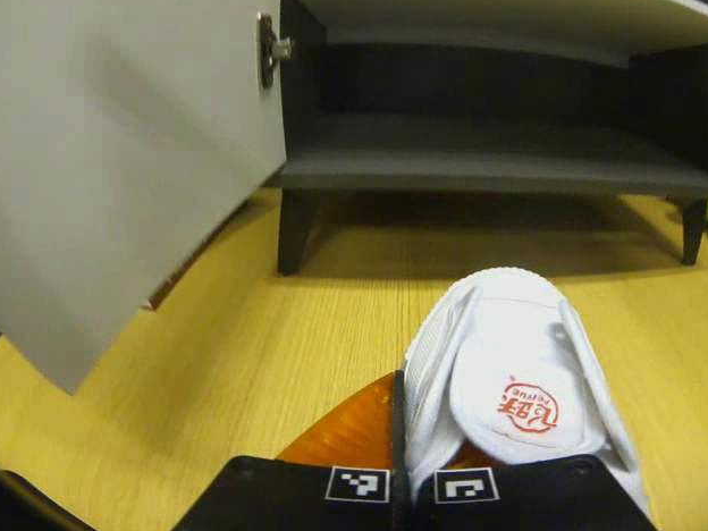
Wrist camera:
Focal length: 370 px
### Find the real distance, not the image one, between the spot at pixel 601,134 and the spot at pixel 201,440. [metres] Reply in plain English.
The segment joining the spot at pixel 601,134 and the spot at pixel 201,440 has a length of 0.526 m.

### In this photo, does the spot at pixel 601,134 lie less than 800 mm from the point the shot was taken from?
yes

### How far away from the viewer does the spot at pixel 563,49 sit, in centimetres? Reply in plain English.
Looking through the camera, the spot at pixel 563,49 is about 35.3 cm away.

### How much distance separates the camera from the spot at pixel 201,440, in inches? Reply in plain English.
The range from the camera to the spot at pixel 201,440 is 8.1 in.

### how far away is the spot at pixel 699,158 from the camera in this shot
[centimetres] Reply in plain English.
The spot at pixel 699,158 has a depth from the camera of 24.3 cm.

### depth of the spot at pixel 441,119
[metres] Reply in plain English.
The distance between the lens and the spot at pixel 441,119 is 0.382 m.

